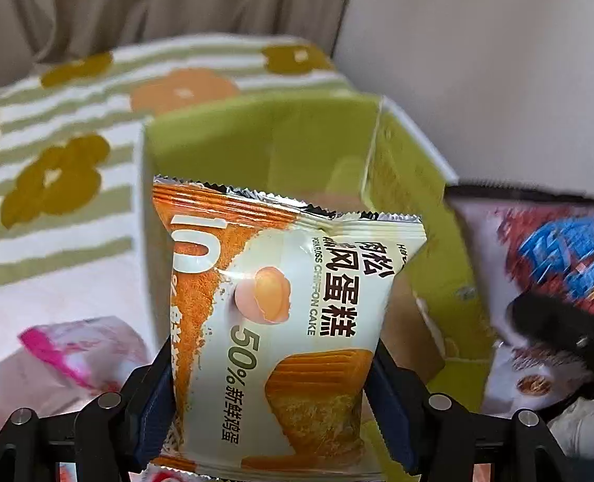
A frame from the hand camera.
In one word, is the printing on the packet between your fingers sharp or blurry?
Sharp
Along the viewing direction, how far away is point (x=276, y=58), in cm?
93 cm.
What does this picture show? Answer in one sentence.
It shows a packaged chiffon cake held between two black gripper fingers in front of an open lime-green box, with a striped floral cloth behind.
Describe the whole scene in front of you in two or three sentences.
A black gripper holds an orange and white packet of chiffon cake in front of an open lime-green box. Behind the box is a white cloth with green stripes and a flower print, next to a plain pale surface. Other wrapped items are partly visible at the left and right, with a dark object in front of the one on the right.
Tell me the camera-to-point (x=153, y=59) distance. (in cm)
About 82 cm.
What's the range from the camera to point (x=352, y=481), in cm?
Somewhere near 8 cm.
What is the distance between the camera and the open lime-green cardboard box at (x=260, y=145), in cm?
Estimated at 31 cm.
